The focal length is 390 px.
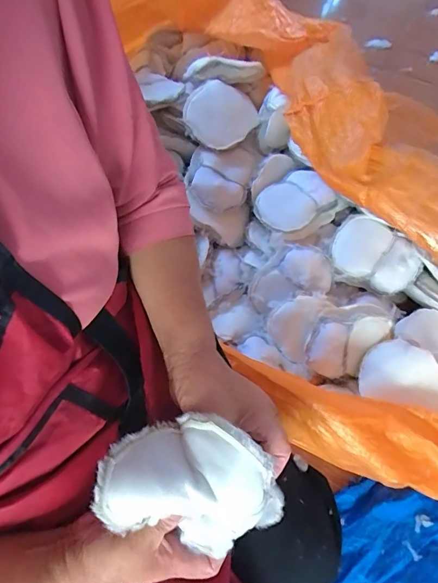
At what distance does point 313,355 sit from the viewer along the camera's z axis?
2.422ft

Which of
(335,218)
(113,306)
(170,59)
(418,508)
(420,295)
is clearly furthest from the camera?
(170,59)

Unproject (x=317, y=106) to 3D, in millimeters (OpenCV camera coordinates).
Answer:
(121, -228, 477)

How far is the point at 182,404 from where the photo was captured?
327 millimetres

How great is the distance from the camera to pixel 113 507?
0.938 feet

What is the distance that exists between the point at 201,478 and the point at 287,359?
530 mm

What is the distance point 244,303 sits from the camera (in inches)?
33.09

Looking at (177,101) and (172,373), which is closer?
(172,373)

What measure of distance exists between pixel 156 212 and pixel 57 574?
320 millimetres

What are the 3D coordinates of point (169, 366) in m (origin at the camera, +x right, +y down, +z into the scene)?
(-0.045, 0.068, 0.353)

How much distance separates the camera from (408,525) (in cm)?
68.0

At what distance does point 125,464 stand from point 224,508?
0.08m

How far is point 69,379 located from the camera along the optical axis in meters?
0.34

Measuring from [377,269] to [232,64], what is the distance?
0.54 metres

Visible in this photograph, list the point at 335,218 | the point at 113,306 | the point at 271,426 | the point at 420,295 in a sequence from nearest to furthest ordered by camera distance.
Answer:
1. the point at 271,426
2. the point at 113,306
3. the point at 420,295
4. the point at 335,218

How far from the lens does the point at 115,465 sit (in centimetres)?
29.5

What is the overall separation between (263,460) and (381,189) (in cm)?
29.8

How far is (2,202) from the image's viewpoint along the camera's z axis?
20.8 cm

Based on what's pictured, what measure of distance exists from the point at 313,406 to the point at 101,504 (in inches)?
15.38

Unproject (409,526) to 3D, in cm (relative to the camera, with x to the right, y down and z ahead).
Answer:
(33.3, 41.1, 67.9)

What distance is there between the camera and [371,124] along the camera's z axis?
1.452 feet

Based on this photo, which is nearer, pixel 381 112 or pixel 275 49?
pixel 381 112

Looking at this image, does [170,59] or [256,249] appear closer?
[256,249]
